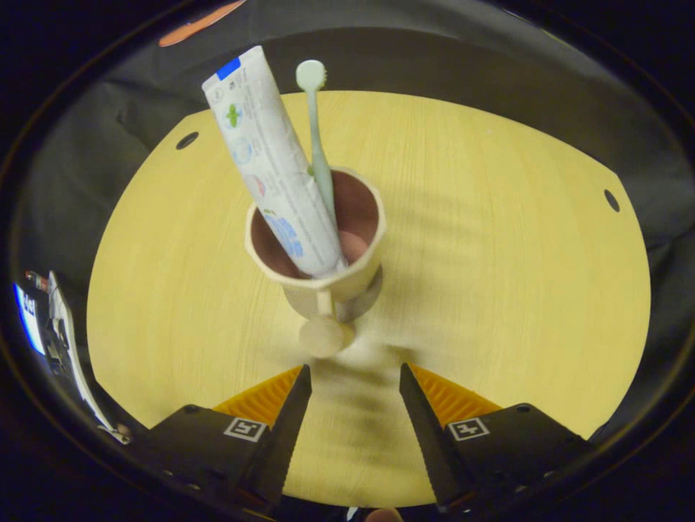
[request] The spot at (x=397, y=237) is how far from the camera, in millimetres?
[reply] 225
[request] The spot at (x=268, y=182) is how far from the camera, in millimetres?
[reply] 93
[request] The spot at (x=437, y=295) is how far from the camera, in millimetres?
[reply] 206
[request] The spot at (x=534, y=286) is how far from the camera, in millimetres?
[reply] 197
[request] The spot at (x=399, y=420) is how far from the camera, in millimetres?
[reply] 172
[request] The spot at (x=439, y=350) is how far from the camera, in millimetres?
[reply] 190
